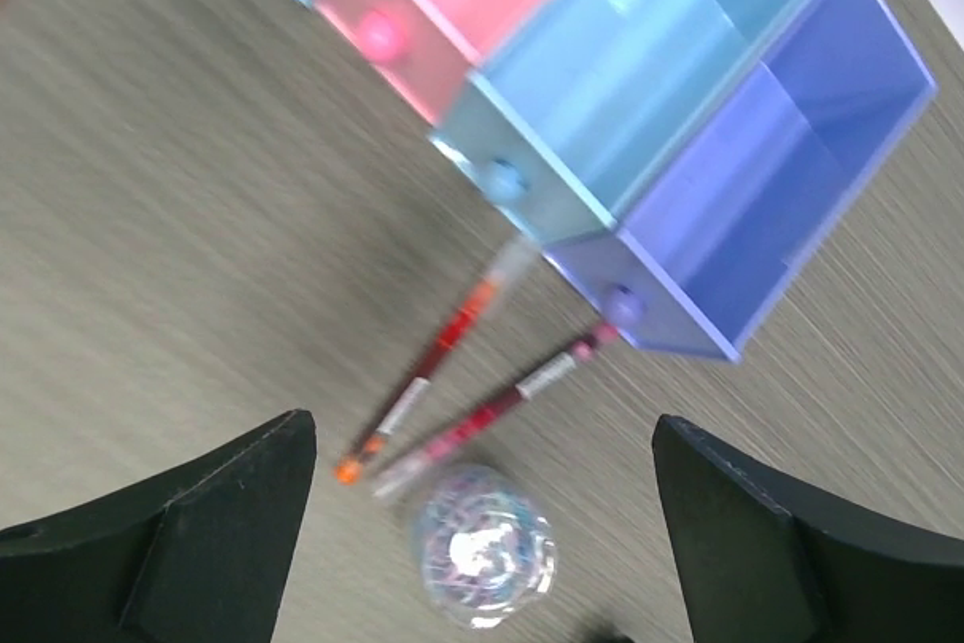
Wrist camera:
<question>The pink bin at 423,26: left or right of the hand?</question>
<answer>Left.</answer>
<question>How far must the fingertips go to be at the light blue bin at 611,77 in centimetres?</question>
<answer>22.8 cm.</answer>
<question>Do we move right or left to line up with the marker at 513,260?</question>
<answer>Right.</answer>
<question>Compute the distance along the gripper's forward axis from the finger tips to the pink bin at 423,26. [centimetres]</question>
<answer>14.6 cm.</answer>
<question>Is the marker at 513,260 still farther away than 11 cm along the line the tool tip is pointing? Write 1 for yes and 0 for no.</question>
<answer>1</answer>
